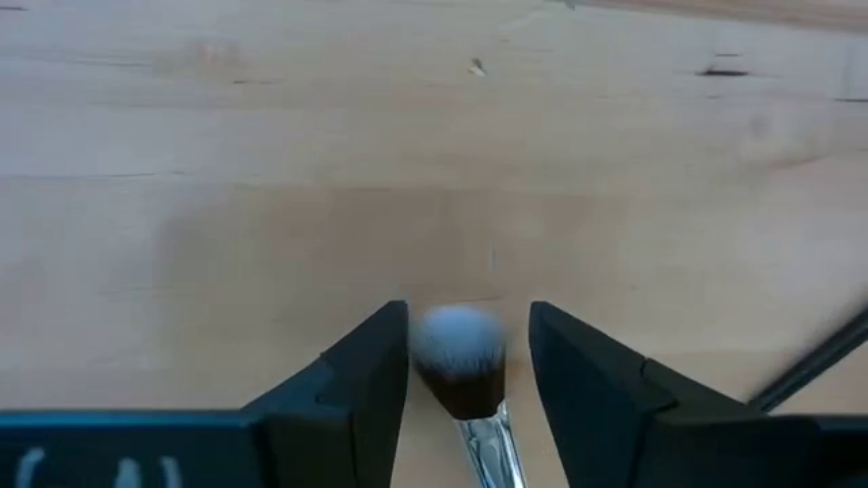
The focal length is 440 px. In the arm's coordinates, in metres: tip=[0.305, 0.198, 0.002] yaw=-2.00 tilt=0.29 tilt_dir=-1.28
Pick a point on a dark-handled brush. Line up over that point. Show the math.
Dark-handled brush: pixel (461, 358)
Spot straight below the gripper: (478, 323)
Offset right in the picture: about -0.006 m
Offset up in the picture: about -0.006 m
Picture right, in the arm's axes = (cos(yaw), sin(yaw)) = (cos(-2.00), sin(-2.00)) = (-0.416, -0.909)
Picture up, in the arm's axes = (-sin(yaw), cos(yaw)) = (0.909, -0.416)
Move = offset right * picture right + offset up * picture up = -0.006 * (-0.416, -0.909) + (-0.006) * (0.909, -0.416) = (-0.003, 0.008) m
Target = tip + move = (0.305, 0.198) + (-0.003, 0.008) = (0.302, 0.206) m
Length of the move = sqrt((-0.003)^2 + 0.008^2) = 0.009 m
Lined up already (within 0.02 m)? 0.009 < 0.02, so yes
